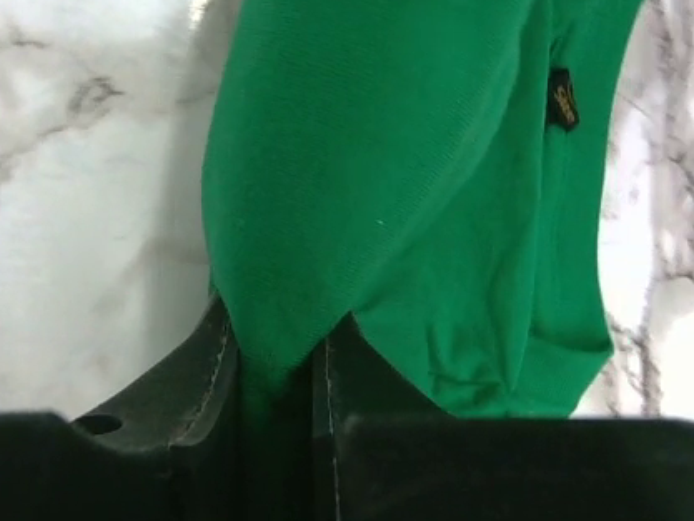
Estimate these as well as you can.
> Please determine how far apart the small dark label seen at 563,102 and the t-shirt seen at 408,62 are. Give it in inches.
Approximately 3.8 inches.
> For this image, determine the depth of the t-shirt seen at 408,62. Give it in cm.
Approximately 10.7 centimetres.
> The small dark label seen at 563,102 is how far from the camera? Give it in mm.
Approximately 187 millimetres.
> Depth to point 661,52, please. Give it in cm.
Approximately 21.1 centimetres.
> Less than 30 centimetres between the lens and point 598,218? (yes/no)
Yes.
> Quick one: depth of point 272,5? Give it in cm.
Approximately 10.6 centimetres.
